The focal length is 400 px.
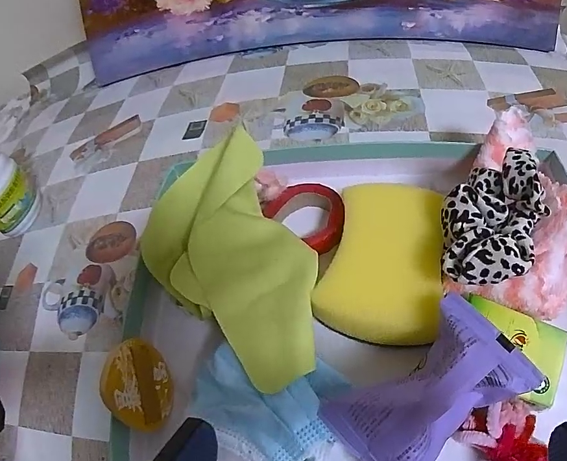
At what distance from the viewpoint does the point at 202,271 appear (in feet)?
0.729

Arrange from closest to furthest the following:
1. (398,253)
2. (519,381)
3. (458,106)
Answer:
(519,381), (398,253), (458,106)

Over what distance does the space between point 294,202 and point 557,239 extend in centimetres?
17.2

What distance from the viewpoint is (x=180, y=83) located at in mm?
438

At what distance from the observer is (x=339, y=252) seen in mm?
222

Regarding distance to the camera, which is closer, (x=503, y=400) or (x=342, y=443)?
(x=503, y=400)

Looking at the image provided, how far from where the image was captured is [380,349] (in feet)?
0.698

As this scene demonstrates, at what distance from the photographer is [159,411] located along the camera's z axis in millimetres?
205

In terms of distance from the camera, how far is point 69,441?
8.74 inches

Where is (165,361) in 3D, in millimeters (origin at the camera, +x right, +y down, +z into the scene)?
(-74, 74, 224)

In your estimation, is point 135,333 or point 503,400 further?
point 135,333

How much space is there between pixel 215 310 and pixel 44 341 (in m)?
0.179

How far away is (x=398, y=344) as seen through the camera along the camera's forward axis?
7.95 inches

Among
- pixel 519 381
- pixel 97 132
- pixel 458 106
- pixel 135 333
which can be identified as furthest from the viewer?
pixel 97 132

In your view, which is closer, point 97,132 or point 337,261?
point 337,261

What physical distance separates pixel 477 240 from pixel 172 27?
439 mm

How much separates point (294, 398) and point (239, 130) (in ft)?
0.491

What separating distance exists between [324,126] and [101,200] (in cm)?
21.2

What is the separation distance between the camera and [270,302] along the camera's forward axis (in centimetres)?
20.6

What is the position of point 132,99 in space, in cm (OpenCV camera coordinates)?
(-19.0, -16.3, 44.6)

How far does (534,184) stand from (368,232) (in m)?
0.097

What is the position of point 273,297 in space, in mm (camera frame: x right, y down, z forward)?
(-6, 35, 208)

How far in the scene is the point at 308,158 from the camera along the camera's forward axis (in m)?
0.287
